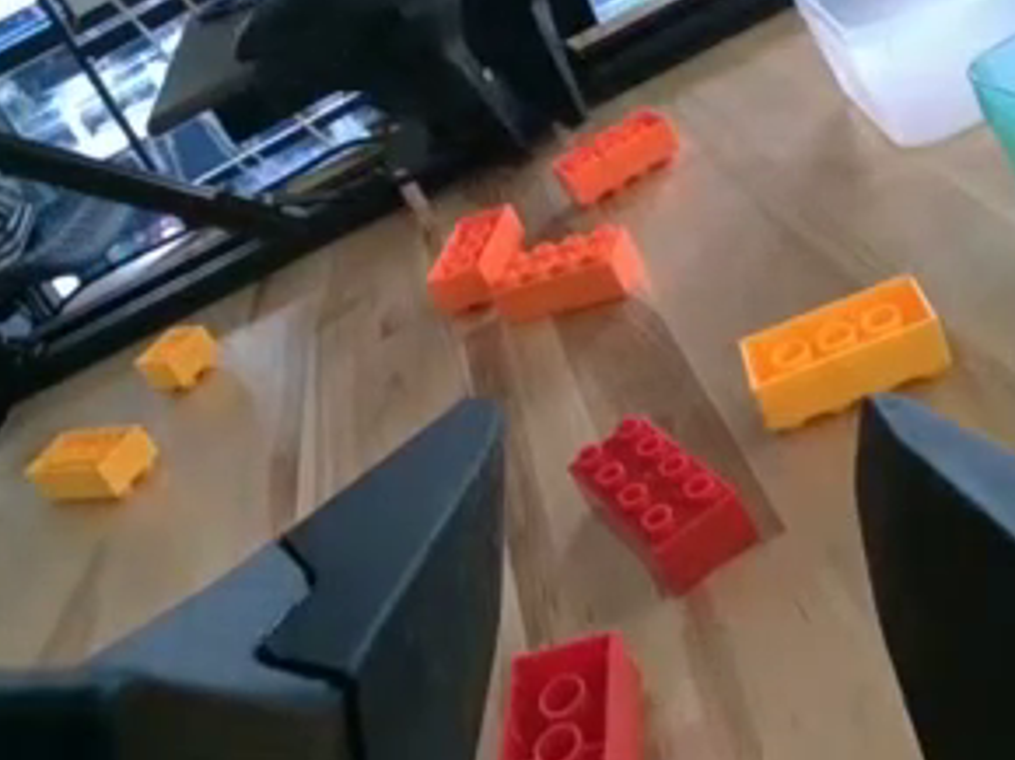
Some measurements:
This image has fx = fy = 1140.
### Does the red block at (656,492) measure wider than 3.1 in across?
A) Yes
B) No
B

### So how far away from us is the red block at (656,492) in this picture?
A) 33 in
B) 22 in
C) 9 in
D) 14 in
D

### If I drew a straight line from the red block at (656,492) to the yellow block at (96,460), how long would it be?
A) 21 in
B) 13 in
B

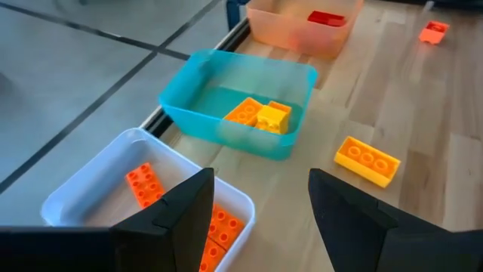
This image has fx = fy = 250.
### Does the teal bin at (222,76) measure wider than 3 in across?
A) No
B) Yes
B

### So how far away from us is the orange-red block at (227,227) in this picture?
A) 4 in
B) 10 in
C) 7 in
B

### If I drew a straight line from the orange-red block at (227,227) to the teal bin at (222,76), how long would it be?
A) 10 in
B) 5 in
A

